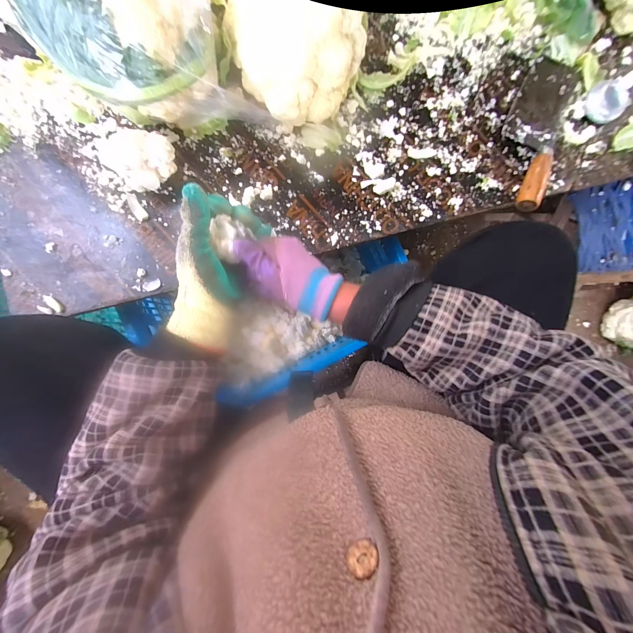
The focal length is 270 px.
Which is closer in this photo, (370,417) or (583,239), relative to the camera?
(370,417)

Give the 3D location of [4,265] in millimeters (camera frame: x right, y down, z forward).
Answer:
(-465, -76, 407)

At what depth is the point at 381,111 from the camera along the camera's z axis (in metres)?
0.453

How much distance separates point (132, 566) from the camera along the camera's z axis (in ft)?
0.656

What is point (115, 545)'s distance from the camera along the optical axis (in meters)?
0.213

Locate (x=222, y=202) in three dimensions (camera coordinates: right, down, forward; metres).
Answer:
(-0.111, -0.134, 0.322)

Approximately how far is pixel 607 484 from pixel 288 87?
1.605 ft

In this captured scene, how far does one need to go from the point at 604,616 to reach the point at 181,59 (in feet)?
1.753

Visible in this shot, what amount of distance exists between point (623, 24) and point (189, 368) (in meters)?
0.914

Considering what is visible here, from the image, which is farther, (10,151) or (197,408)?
(10,151)

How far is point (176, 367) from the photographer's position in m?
0.270

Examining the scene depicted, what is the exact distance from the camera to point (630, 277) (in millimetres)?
594

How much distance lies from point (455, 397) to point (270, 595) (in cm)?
26.0

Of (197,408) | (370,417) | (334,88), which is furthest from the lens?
(334,88)

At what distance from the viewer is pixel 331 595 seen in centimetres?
14.3

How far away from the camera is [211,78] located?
344mm

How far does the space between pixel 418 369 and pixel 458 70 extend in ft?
1.733

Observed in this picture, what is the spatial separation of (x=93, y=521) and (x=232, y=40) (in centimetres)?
54.7

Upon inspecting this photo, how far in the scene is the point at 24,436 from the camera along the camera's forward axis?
29.8 centimetres

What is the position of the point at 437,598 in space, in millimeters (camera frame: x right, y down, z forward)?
(60, 139, 135)

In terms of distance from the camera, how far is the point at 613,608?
0.104 meters

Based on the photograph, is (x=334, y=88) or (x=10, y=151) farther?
(x=10, y=151)

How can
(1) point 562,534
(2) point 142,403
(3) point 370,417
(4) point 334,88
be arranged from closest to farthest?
(1) point 562,534, (3) point 370,417, (2) point 142,403, (4) point 334,88
